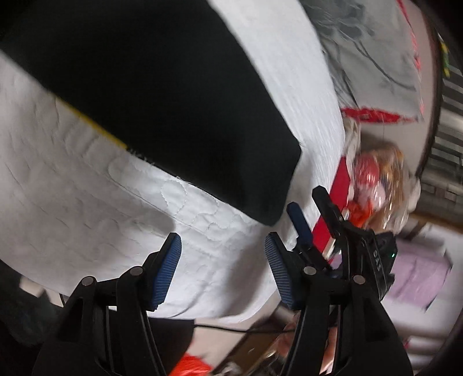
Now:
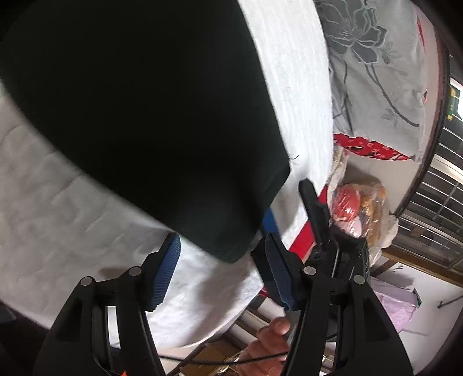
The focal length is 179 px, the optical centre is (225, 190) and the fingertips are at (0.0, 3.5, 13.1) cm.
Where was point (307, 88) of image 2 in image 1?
[305, 79]
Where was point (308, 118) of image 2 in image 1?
[312, 103]
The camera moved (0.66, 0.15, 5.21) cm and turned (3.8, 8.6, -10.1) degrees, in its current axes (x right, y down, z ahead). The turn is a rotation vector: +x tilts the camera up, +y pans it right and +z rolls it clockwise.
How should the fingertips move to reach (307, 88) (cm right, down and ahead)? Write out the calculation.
Same point in image 1: (305, 79)
Lens distortion: large, but it mostly cancels out here
Without the rotation = (305, 79) rotated by (-3.8, -8.6, 10.1) degrees = (288, 112)
Shift in y = 112 - 88 = 24 px
Pixels from centre = 112 - 190 = -78 px
Depth = (focal length * move down - pixels from centre * move ahead) / shift = (179 * 0.15 - (-78) * 5.21) / 24 = (26.85 - (-406.38)) / 24 = 433.23 / 24 = 18.1 cm
Right of the camera ~ 10.4 cm
Down from the camera ~ -12.9 cm
From the fingertips = (right, down, depth) - fingertips = (10.4, -12.9, 18.1) - (0.0, 3.5, 13.1) = (10.4, -16.4, 5.0) cm
Between the fingers? no
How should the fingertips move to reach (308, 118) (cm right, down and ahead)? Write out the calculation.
Same point in image 1: (312, 103)
Lens distortion: too large to triangulate
Estimated depth ~ 21.4 cm
Right of the camera ~ 11.6 cm
Down from the camera ~ -10.1 cm
From the fingertips = (right, down, depth) - fingertips = (11.6, -10.1, 21.4) - (0.0, 3.5, 13.1) = (11.6, -13.6, 8.3) cm
Between the fingers? no
